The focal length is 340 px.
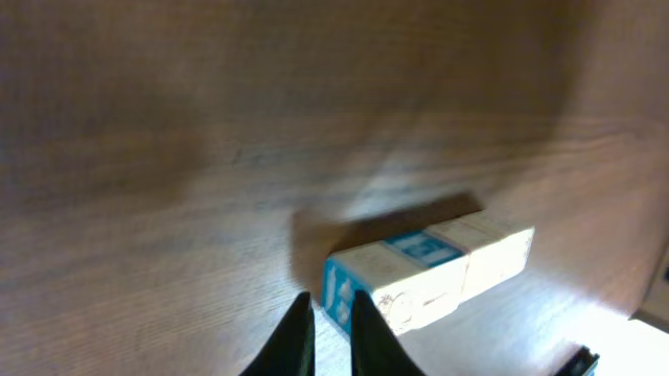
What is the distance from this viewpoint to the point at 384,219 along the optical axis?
162mm

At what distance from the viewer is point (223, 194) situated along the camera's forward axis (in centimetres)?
11.3

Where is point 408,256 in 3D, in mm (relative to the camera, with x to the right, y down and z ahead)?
(32, 30, 151)

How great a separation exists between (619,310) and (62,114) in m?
0.763

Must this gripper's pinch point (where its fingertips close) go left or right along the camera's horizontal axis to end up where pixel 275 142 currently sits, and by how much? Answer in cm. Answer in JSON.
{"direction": "left", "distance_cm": 2.0}

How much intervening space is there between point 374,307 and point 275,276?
6.2cm

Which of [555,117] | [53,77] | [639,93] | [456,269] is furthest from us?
[639,93]

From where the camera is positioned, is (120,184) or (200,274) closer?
(120,184)

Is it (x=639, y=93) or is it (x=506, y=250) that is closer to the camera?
(x=506, y=250)

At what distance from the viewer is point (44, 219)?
0.286 feet

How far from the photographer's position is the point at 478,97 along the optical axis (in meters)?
0.177

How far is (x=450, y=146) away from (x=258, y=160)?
0.341 ft

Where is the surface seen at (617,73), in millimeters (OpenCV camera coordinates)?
(229, -94, 272)

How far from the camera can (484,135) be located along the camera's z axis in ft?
0.622

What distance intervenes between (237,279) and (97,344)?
0.045 metres

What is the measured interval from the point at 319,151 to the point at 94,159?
0.071 metres

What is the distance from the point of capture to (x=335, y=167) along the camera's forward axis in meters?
0.136

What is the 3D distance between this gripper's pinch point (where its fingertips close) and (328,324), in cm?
7.3

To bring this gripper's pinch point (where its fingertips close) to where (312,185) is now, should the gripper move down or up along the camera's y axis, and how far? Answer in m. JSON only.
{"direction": "up", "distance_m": 0.035}

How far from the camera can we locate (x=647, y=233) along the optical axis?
0.515 metres

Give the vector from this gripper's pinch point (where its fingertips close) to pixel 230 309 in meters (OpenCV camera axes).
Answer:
(-0.039, 0.012, 0.032)

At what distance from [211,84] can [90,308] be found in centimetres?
7.6

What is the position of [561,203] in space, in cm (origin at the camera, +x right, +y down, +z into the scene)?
(19.1, 1.2, 28.3)

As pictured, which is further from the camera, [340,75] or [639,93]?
[639,93]

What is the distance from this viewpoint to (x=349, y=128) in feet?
0.442

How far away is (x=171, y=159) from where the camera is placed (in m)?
0.101

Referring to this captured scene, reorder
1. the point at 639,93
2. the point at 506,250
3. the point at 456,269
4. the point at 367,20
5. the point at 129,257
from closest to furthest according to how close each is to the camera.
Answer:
the point at 129,257
the point at 367,20
the point at 456,269
the point at 506,250
the point at 639,93
